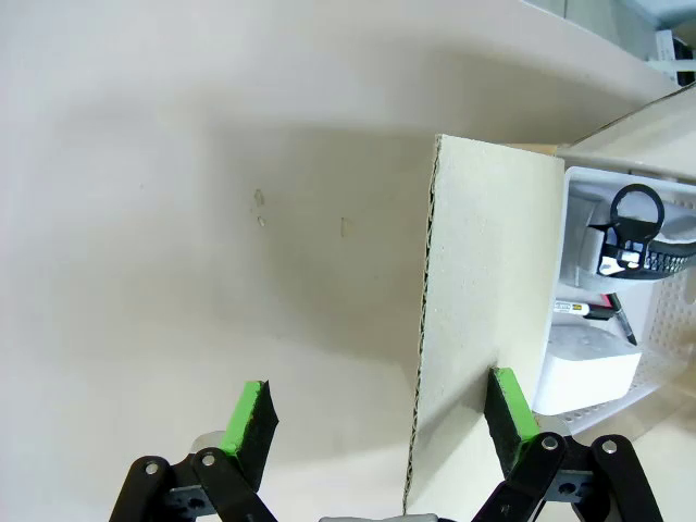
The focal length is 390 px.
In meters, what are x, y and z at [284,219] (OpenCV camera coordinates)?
(-0.040, -0.030, 0.243)

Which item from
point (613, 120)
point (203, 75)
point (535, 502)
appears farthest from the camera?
point (613, 120)

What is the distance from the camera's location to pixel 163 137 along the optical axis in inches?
8.21

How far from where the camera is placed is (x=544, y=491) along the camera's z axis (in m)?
0.076

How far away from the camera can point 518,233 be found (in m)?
0.141

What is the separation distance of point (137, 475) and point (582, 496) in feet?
0.402

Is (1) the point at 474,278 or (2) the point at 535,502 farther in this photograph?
(1) the point at 474,278

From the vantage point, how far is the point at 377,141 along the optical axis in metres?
0.247

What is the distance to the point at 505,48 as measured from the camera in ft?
0.834

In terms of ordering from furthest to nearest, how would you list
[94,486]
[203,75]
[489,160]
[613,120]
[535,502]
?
[613,120] > [94,486] > [203,75] > [489,160] > [535,502]

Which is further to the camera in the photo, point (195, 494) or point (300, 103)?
point (300, 103)

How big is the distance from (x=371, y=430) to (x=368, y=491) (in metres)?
0.077

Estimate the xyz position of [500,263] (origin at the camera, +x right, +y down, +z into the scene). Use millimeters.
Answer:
(55, -1, 136)

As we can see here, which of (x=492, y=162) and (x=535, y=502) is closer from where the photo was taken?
(x=535, y=502)

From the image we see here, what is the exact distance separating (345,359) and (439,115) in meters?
0.186

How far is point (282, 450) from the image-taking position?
28.8cm

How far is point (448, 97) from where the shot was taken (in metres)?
0.253

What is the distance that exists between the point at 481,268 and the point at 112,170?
0.210 meters

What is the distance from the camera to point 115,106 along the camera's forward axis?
19.4 centimetres

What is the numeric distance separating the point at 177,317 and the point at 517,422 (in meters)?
0.209

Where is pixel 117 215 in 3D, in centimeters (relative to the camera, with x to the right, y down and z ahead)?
(-14.0, -3.1, 21.1)

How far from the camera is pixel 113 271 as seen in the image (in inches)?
8.59

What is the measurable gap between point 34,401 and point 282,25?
318mm
